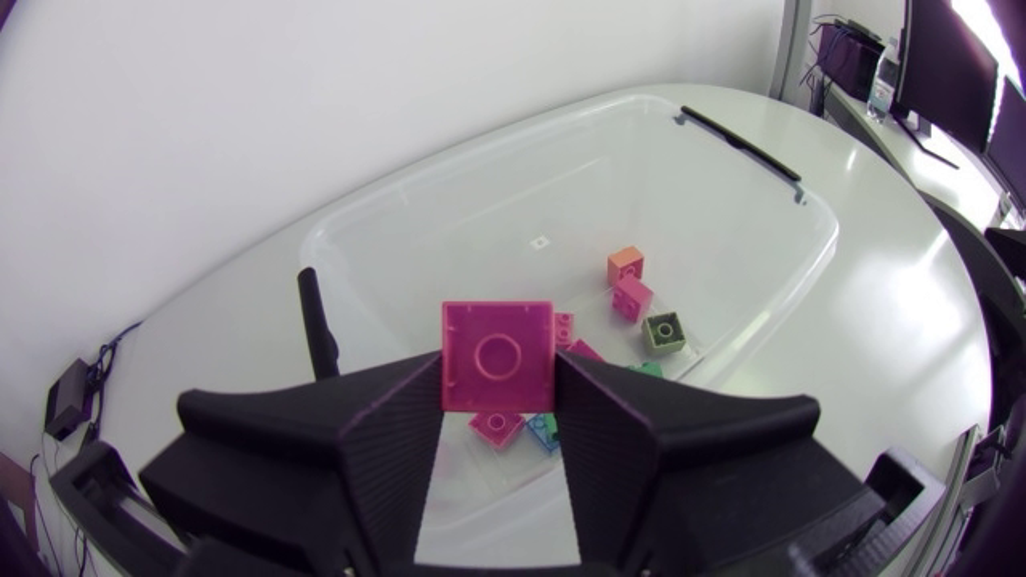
- the pink brick near 497,334 width, estimated: 3.0 cm
- more remote of the pink brick near 497,334 and the green duplo brick near 661,327: the green duplo brick
- the magenta brick near 497,425 depth value: 26.3 cm
